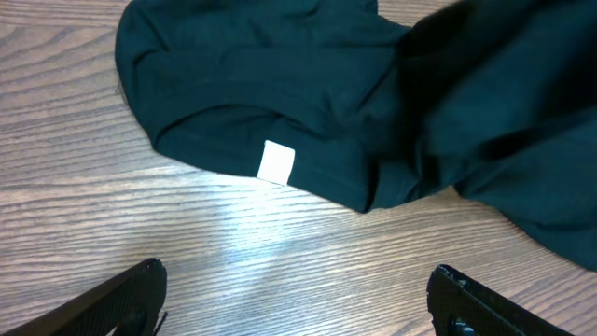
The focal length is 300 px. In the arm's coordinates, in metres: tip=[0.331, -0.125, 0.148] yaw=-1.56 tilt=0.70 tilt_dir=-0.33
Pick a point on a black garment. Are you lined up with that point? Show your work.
Black garment: pixel (405, 117)
Where the gripper would land if lowered vertically: (244, 247)
Gap right in the picture ≈ 0.150 m
Gap up in the picture ≈ 0.123 m
Picture right, in the arm's axes = (cos(yaw), sin(yaw)) = (cos(-1.56), sin(-1.56)) = (0.011, -1.000)
Picture up, in the arm's axes = (-sin(yaw), cos(yaw)) = (1.000, 0.011)
Move = gap right · picture right + gap up · picture up = 0.150 · (0.011, -1.000) + 0.123 · (1.000, 0.011) = (0.125, -0.149) m
Goal = tip + move = (0.331, -0.125) + (0.125, -0.149) = (0.456, -0.274) m
Length of the move = √(0.125² + (-0.149)²) = 0.194 m
Lined up (within 0.02 m)? 0.194 ≥ 0.02, so no
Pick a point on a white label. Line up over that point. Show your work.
White label: pixel (276, 160)
Where the gripper would land if lowered vertically: (244, 247)
Gap right in the picture ≈ 0.024 m
Gap up in the picture ≈ 0.073 m
Picture right, in the arm's axes = (cos(yaw), sin(yaw)) = (cos(-1.56), sin(-1.56)) = (0.011, -1.000)
Picture up, in the arm's axes = (-sin(yaw), cos(yaw)) = (1.000, 0.011)
Move = gap right · picture right + gap up · picture up = 0.024 · (0.011, -1.000) + 0.073 · (1.000, 0.011) = (0.073, -0.023) m
Goal = tip + move = (0.331, -0.125) + (0.073, -0.023) = (0.404, -0.148) m
Length of the move = √(0.073² + (-0.023)²) = 0.077 m
Lined up already (within 0.02 m)? 0.077 ≥ 0.02, so no
